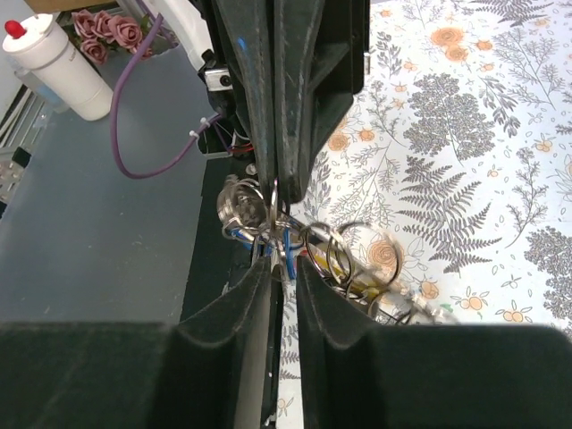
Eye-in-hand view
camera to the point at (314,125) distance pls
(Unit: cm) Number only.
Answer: 13.9
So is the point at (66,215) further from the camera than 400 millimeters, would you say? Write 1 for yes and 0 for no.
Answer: 1
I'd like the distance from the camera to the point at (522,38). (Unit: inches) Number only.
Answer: 19.0
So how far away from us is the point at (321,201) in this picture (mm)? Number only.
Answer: 443
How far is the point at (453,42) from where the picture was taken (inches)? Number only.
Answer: 20.2
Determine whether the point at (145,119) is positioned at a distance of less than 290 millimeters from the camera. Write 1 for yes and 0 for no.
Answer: 0
